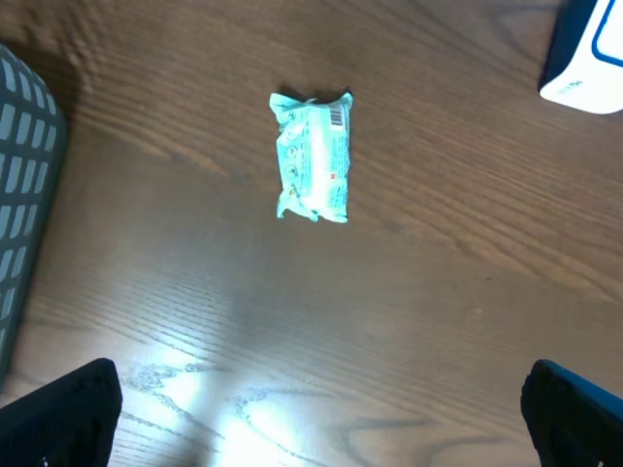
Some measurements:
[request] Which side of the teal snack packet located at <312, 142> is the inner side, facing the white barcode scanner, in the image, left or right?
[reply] Right.
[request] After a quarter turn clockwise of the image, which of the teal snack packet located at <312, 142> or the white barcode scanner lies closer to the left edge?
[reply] The teal snack packet.
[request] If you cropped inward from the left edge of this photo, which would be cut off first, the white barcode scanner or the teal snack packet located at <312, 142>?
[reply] The teal snack packet.
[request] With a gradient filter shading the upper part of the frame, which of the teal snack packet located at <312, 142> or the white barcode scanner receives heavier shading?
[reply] The white barcode scanner.
